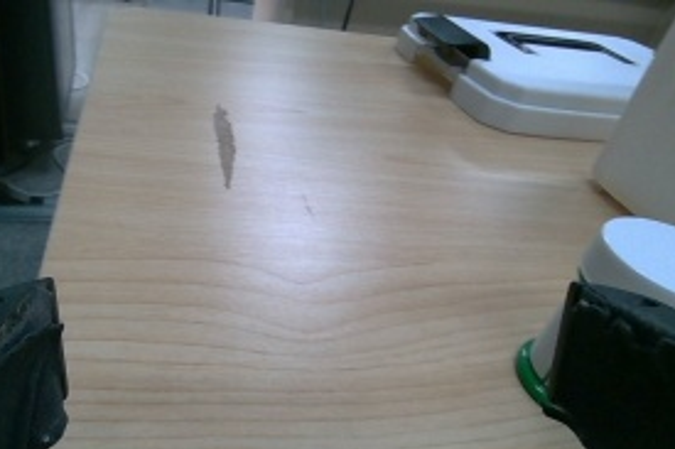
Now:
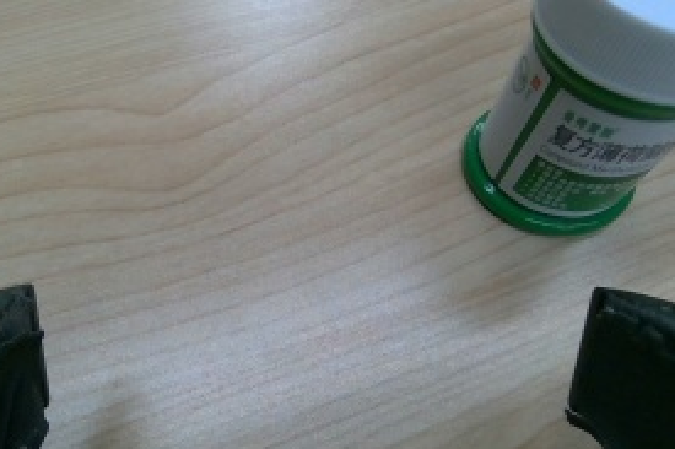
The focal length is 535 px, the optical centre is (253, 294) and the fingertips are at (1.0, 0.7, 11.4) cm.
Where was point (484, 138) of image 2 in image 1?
[534, 355]
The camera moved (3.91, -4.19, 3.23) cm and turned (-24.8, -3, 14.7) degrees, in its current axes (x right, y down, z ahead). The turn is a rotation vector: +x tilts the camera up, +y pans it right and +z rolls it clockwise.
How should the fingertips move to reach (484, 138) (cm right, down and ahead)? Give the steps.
Match in image 1: (534, 355)
Lens distortion: small
Without the rotation = (534, 355) rotated by (24.8, 3, -14.7) degrees = (570, 29)
Disparity in y = 29 - 138 = -109 px
Pixels from centre = 29 - 294 = -265 px
Depth = (focal length × move down - pixels from centre × move ahead) / disparity = (535 × (-4.19) - (-265) × 3.23) / (-109) = (-2241.65 - (-855.95)) / (-109) = -1385.7 / (-109) = 12.7 cm
Right of the camera = (x - centre x) × depth / focal length = (484 - 253) × 12.7 / 535 = 5.5 cm
Down from the camera = (y - centre y) × depth / focal length = (138 - 294) × 12.7 / 535 = -3.7 cm
Offset = (right, down, depth) - fingertips = (5.5, -3.7, 12.7) - (1.0, 0.7, 11.4) = (4.5, -4.4, 1.3) cm
Would the fingertips close on that exact spot? no
